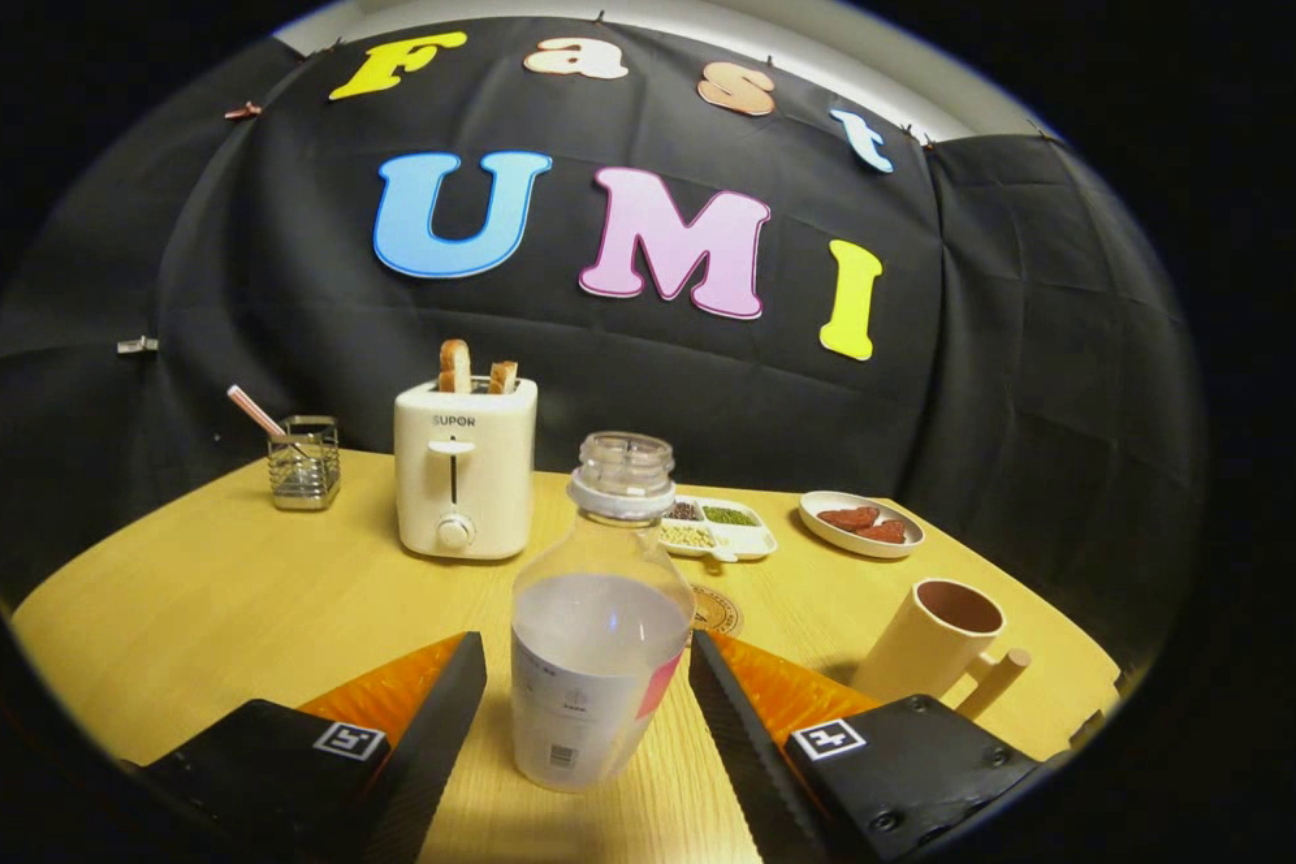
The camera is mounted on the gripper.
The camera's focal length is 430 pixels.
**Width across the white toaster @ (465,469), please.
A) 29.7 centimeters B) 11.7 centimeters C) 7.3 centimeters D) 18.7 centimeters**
B) 11.7 centimeters

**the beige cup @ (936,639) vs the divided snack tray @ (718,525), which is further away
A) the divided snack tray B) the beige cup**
A) the divided snack tray

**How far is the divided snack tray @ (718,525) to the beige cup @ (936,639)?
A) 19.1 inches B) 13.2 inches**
B) 13.2 inches

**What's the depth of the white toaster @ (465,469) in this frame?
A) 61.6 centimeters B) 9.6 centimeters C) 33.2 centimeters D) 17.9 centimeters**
C) 33.2 centimeters

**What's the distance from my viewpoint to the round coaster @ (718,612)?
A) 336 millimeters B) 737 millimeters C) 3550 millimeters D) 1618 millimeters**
A) 336 millimeters

